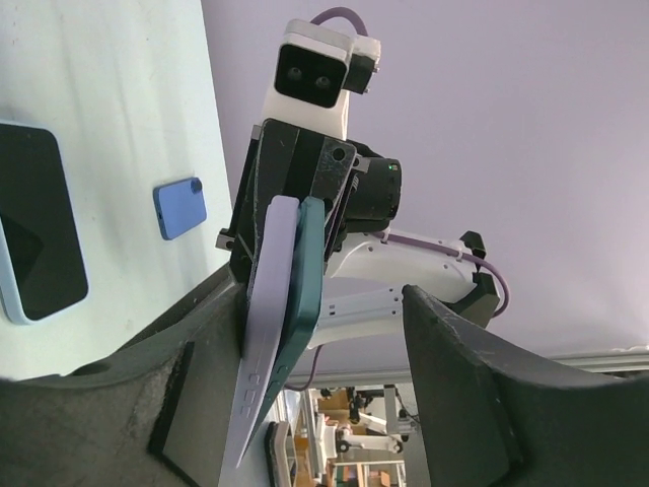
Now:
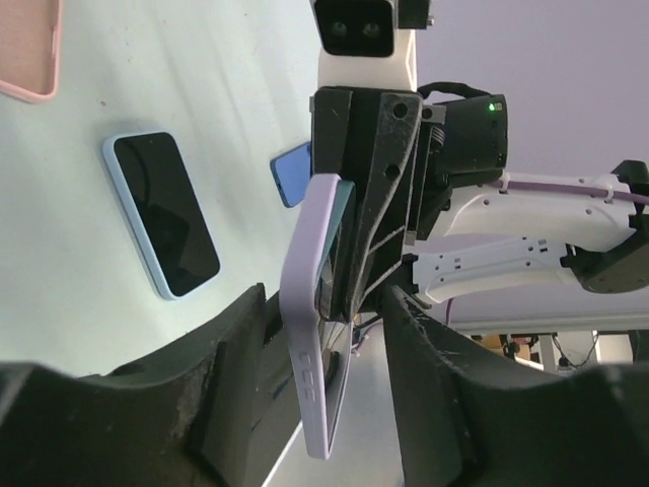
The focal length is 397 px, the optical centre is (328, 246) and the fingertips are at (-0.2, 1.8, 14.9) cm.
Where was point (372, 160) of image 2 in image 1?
[310, 192]
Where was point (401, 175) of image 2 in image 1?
[333, 209]
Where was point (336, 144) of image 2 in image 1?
[279, 172]
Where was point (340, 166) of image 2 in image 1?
[281, 192]
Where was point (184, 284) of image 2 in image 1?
[40, 307]
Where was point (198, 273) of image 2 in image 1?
[59, 296]
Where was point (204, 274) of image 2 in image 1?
[67, 298]
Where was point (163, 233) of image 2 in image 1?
[27, 243]
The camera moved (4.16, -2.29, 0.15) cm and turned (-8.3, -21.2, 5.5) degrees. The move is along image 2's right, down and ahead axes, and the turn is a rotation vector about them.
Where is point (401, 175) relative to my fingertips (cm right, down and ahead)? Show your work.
In image 1: (333, 209)
Lens distortion: small
With the camera's turn undone = (333, 209) rotated by (8.3, 21.2, -5.5) degrees = (483, 136)
Disparity in x = 483 − 401 = 82 px
Pixels from centre = 483 − 328 = 155 px
Depth = (focal length × move right − pixels from centre × move ahead) / disparity = (397 × 4.16 − 155 × 0.15) / 82 = (1651.52 − 23.25) / 82 = 1628.27 / 82 = 19.9 cm
Right of the camera = (x − centre x) × depth / focal length = (401 − 328) × 19.9 / 397 = 3.7 cm
Down from the camera = (y − centre y) × depth / focal length = (175 − 246) × 19.9 / 397 = -3.6 cm
Offset = (right, down, depth) − fingertips = (3.7, -3.6, 19.9) − (-0.2, 1.8, 14.9) = (3.9, -5.4, 5.0) cm
Between the fingers? no
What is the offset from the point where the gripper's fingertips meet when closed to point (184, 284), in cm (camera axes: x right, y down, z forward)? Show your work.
In image 1: (40, 307)
Lens distortion: small
With the camera's turn undone = (40, 307) rotated by (8.3, 21.2, -5.5) degrees = (229, 260)
Disparity in x = 229 − 184 = 45 px
Pixels from centre = 229 − 328 = -99 px
Depth = (focal length × move right − pixels from centre × move ahead) / disparity = (397 × 4.16 − (-99) × 0.15) / 45 = (1651.52 − (-14.85)) / 45 = 1666.37 / 45 = 37.0 cm
Right of the camera = (x − centre x) × depth / focal length = (184 − 328) × 37.0 / 397 = -13.4 cm
Down from the camera = (y − centre y) × depth / focal length = (284 − 246) × 37.0 / 397 = 3.5 cm
Offset = (right, down, depth) − fingertips = (-13.4, 3.5, 37.0) − (-0.2, 1.8, 14.9) = (-13.2, 1.7, 22.1) cm
Between the fingers? no
